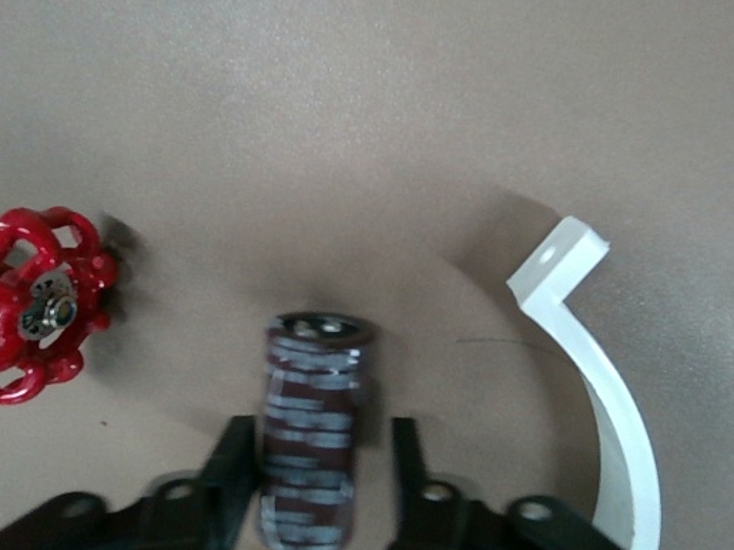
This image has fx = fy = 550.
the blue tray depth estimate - not in frame
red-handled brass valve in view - yes
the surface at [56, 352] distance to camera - 14 cm
